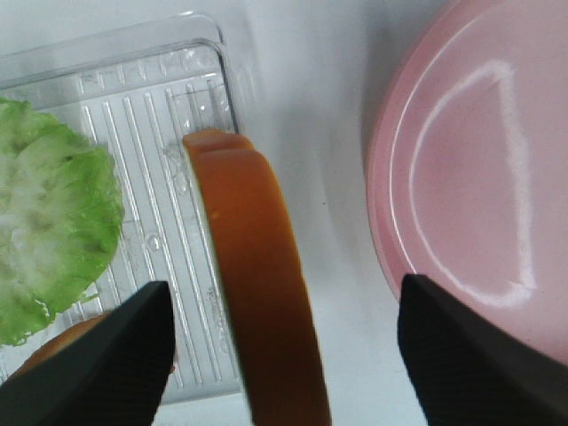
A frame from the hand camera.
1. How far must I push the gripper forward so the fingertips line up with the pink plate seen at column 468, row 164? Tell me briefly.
10.5cm along the approach axis.
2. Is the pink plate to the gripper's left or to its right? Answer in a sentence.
I'm going with right.
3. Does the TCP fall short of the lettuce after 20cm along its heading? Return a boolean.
False
